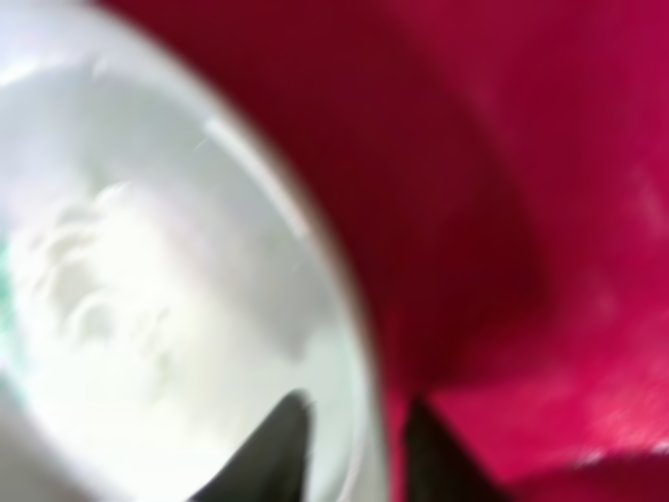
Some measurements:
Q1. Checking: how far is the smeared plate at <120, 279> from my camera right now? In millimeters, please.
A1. 130mm

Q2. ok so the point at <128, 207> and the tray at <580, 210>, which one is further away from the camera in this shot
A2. the point at <128, 207>

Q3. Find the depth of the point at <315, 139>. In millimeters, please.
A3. 96mm

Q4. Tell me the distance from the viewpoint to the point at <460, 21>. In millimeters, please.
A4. 77mm

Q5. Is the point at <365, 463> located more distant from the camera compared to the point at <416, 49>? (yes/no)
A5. yes

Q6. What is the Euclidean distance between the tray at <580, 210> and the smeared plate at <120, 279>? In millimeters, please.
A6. 117mm

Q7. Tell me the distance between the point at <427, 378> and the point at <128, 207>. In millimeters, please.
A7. 87mm

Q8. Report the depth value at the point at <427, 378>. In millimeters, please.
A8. 101mm

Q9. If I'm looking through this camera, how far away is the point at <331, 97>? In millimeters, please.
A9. 92mm

